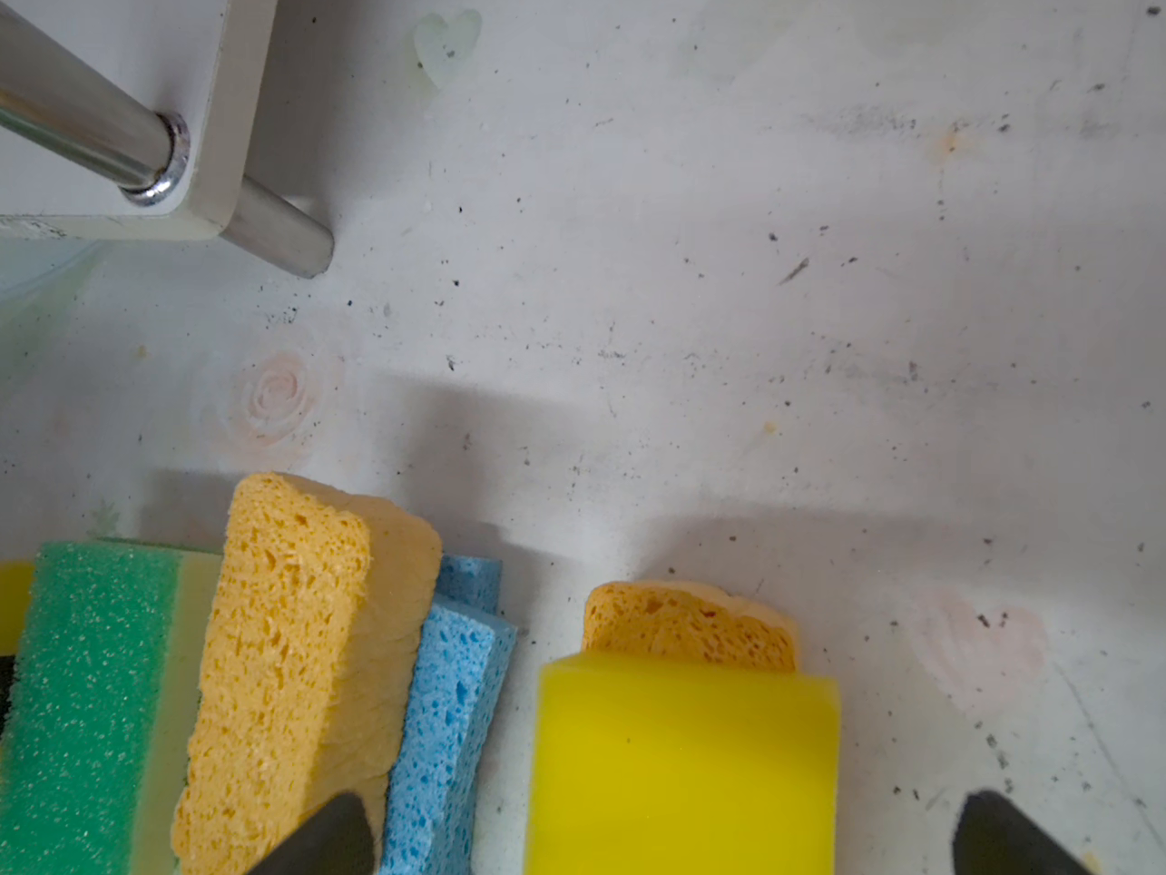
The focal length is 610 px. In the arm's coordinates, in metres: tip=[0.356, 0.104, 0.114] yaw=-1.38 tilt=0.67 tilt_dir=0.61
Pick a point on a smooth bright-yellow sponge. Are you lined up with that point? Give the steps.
Smooth bright-yellow sponge: at (683, 784)
Where the gripper would land, going straight down: (716, 749)
Gap right in the image ≈ -0.008 m
Gap up in the image ≈ -0.008 m
Image right, in the arm's axes = (cos(yaw), sin(yaw)) = (cos(-1.38), sin(-1.38)) = (0.190, -0.982)
Image up, in the arm's axes = (-sin(yaw), cos(yaw)) = (0.982, 0.190)
Move = gap right * image right + gap up * image up = -0.008 * (0.190, -0.982) + (-0.008) * (0.982, 0.190) = (-0.009, 0.006) m
Goal = tip + move = (0.356, 0.104) + (-0.009, 0.006) = (0.347, 0.110) m
Distance to move = sqrt((-0.009)^2 + 0.006^2) = 0.011 m
Lined up (within 0.02 m)? 0.011 < 0.02, so yes
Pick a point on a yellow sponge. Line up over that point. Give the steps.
Yellow sponge: at (332, 557)
Where the gripper would land, going straight down: (716, 749)
Gap right in the image ≈ -0.109 m
Gap up in the image ≈ 0.040 m
Image right, in the arm's axes = (cos(yaw), sin(yaw)) = (cos(-1.38), sin(-1.38)) = (0.190, -0.982)
Image up, in the arm's axes = (-sin(yaw), cos(yaw)) = (0.982, 0.190)
Move = gap right * image right + gap up * image up = -0.109 * (0.190, -0.982) + 0.040 * (0.982, 0.190) = (0.019, 0.115) m
Goal = tip + move = (0.356, 0.104) + (0.019, 0.115) = (0.375, 0.219) m
Distance to move = sqrt(0.019^2 + 0.115^2) = 0.117 m
Lined up already (within 0.02 m)? 0.117 >= 0.02, so no
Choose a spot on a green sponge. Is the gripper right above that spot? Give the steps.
Green sponge: at (102, 702)
Where the gripper would land, going straight down: (716, 749)
Gap right in the image ≈ -0.223 m
Gap up in the image ≈ -0.005 m (as if seen from straight overhead; perspective puts the point's pixel above the landing spot)
Image right, in the arm's axes = (cos(yaw), sin(yaw)) = (cos(-1.38), sin(-1.38)) = (0.190, -0.982)
Image up, in the arm's axes = (-sin(yaw), cos(yaw)) = (0.982, 0.190)
Move = gap right * image right + gap up * image up = -0.223 * (0.190, -0.982) + (-0.005) * (0.982, 0.190) = (-0.047, 0.218) m
Goal = tip + move = (0.356, 0.104) + (-0.047, 0.218) = (0.309, 0.322) m
Distance to move = sqrt((-0.047)^2 + 0.218^2) = 0.223 m
Lined up (within 0.02 m)? 0.223 >= 0.02, so no
